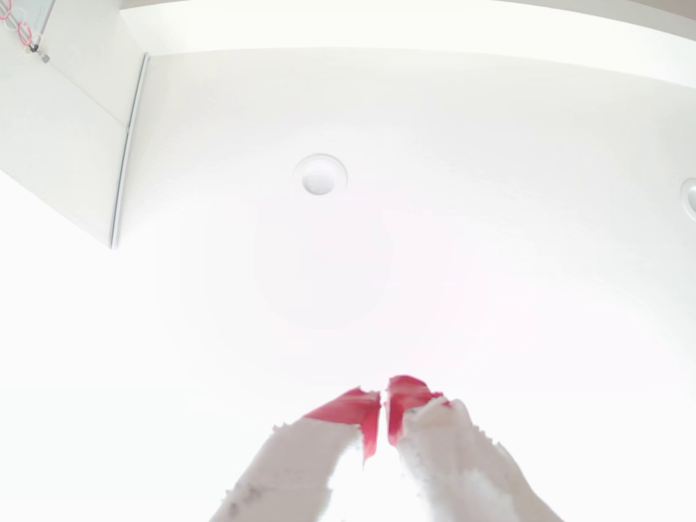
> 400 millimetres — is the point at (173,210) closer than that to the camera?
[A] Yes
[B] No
B
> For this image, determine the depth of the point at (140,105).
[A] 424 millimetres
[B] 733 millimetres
B
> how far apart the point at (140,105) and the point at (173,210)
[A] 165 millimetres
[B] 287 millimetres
A
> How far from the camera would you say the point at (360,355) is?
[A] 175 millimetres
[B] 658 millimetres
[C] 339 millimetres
B
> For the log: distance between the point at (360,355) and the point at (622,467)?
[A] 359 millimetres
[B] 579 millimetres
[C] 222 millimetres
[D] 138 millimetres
A
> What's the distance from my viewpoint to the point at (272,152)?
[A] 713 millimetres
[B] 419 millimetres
A
